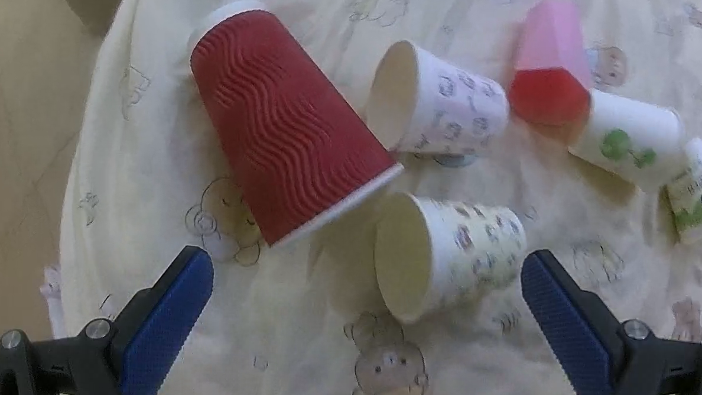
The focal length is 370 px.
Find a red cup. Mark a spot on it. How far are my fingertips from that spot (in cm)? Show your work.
Where the fingertips would meet: at (365, 241), depth ≈ 13.1 cm
Red cup: at (305, 161), depth ≈ 16.4 cm
Ahead = object depth − fingertip depth = 16.4 − 13.1 = 3.3 cm
Right of the fingertips ≈ -2.7 cm
Down from the fingertips ≈ -2.8 cm
Total distance = √(ahead² + right² + down²) = √(3.3² + (-2.7)² + (-2.8)²) = 5.1 cm
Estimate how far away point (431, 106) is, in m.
0.191
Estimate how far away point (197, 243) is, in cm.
20.1
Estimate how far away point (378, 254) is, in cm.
21.6
